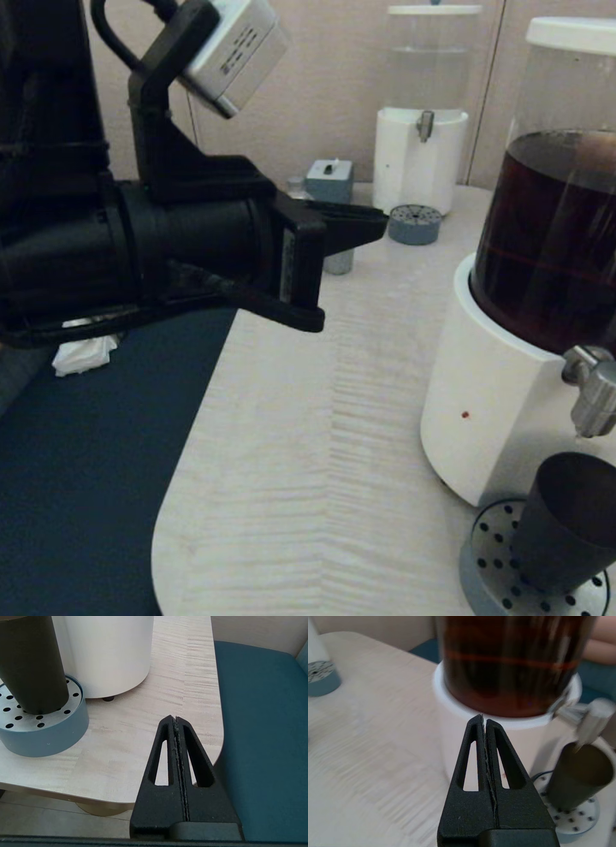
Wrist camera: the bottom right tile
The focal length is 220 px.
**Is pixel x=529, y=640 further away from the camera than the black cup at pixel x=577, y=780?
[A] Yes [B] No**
B

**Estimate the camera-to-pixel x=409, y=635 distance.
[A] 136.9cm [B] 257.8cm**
A

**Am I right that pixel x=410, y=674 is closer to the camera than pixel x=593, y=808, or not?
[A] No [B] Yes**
A

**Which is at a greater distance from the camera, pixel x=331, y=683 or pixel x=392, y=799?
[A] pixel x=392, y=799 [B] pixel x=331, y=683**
B

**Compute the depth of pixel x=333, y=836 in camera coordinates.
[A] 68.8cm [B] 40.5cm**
B

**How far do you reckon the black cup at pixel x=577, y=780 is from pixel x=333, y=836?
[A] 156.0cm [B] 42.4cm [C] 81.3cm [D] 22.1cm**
B

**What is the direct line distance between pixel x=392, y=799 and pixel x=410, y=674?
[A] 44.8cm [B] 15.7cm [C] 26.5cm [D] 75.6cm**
A

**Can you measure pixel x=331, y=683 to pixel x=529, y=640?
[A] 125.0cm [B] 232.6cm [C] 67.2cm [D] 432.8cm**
C

